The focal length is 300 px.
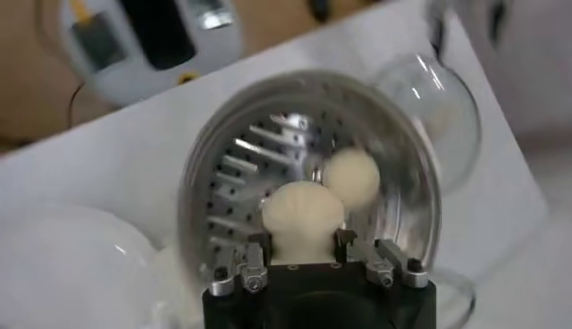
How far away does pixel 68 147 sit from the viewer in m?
0.440

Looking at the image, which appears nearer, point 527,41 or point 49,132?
point 527,41

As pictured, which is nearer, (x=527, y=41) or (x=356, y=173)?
(x=356, y=173)

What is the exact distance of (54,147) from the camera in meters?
0.435

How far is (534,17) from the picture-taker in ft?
2.463

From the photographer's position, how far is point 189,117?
0.494 meters

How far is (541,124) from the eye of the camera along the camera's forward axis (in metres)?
0.853

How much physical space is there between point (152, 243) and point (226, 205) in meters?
0.191

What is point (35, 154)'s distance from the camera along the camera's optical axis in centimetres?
42.7

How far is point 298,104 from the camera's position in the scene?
392mm

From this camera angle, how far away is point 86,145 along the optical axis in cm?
44.7

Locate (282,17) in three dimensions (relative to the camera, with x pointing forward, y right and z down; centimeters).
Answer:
(134.2, -2.6, -69.8)

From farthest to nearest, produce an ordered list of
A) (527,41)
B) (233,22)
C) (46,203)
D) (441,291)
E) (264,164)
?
(233,22), (527,41), (441,291), (46,203), (264,164)

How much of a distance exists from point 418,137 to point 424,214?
3.74 inches

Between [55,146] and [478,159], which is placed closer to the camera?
[55,146]

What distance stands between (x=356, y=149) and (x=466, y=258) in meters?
0.401

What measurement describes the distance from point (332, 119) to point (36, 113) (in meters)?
1.196

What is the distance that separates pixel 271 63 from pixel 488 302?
589 millimetres

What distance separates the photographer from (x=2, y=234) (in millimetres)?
408

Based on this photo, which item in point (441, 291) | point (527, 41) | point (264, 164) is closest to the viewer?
point (264, 164)

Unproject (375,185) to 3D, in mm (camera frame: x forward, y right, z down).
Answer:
(395, 117, 21)

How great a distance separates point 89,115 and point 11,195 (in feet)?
2.688

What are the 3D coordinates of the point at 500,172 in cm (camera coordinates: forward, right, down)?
(64.2, 46.8, 0.6)
